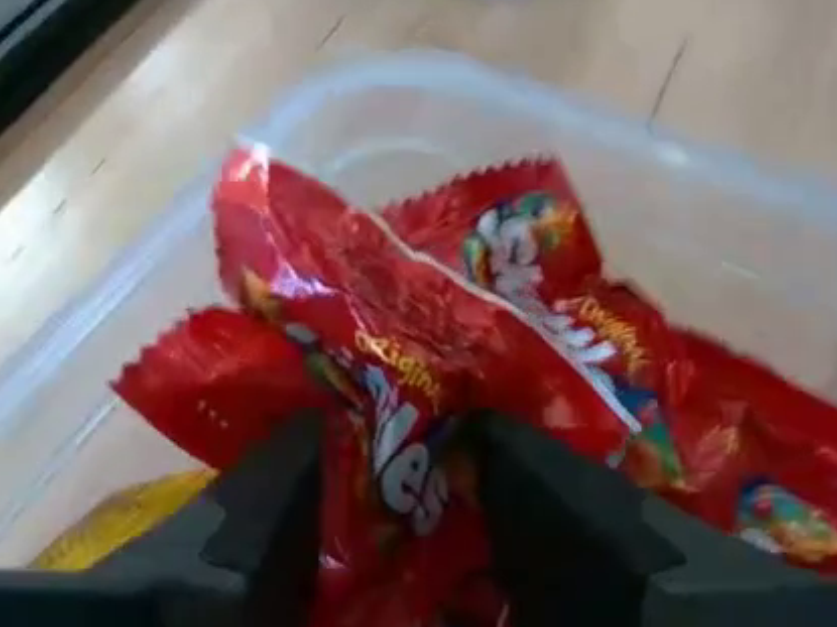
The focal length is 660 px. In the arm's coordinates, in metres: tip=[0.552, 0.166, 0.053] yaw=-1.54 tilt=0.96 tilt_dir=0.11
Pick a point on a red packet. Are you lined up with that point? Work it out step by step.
Red packet: pixel (384, 349)
Going straight down, the gripper lands at: (400, 438)
Gap right in the picture ≈ -0.002 m
Gap up in the picture ≈ 0.004 m
Picture right, in the arm's axes = (cos(yaw), sin(yaw)) = (cos(-1.54), sin(-1.54)) = (0.031, -1.000)
Picture up, in the arm's axes = (-sin(yaw), cos(yaw)) = (1.000, 0.031)
Move = gap right * picture right + gap up * picture up = -0.002 * (0.031, -1.000) + 0.004 * (1.000, 0.031) = (0.004, 0.002) m
Goal = tip + move = (0.552, 0.166) + (0.004, 0.002) = (0.556, 0.168) m
Distance to move = sqrt(0.004^2 + 0.002^2) = 0.004 m
Lined up (within 0.02 m)? 0.004 < 0.02, so yes
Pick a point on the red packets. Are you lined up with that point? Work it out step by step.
Red packets: pixel (436, 339)
Going straight down, the gripper lands at: (400, 438)
Gap right in the picture ≈ 0.006 m
Gap up in the picture ≈ 0.007 m
Picture right, in the arm's axes = (cos(yaw), sin(yaw)) = (cos(-1.54), sin(-1.54)) = (0.031, -1.000)
Picture up, in the arm's axes = (-sin(yaw), cos(yaw)) = (1.000, 0.031)
Move = gap right * picture right + gap up * picture up = 0.006 * (0.031, -1.000) + 0.007 * (1.000, 0.031) = (0.007, -0.006) m
Goal = tip + move = (0.552, 0.166) + (0.007, -0.006) = (0.559, 0.160) m
Distance to move = sqrt(0.007^2 + (-0.006)^2) = 0.009 m
Lined up (within 0.02 m)? 0.009 < 0.02, so yes
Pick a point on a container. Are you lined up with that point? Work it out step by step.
Container: pixel (819, 218)
Going straight down, the gripper lands at: (400, 438)
Gap right in the picture ≈ 0.119 m
Gap up in the picture ≈ 0.080 m
Picture right, in the arm's axes = (cos(yaw), sin(yaw)) = (cos(-1.54), sin(-1.54)) = (0.031, -1.000)
Picture up, in the arm's axes = (-sin(yaw), cos(yaw)) = (1.000, 0.031)
Move = gap right * picture right + gap up * picture up = 0.119 * (0.031, -1.000) + 0.080 * (1.000, 0.031) = (0.084, -0.117) m
Goal = tip + move = (0.552, 0.166) + (0.084, -0.117) = (0.636, 0.049) m
Distance to move = sqrt(0.084^2 + (-0.117)^2) = 0.144 m
Lined up (within 0.02 m)? 0.144 >= 0.02, so no
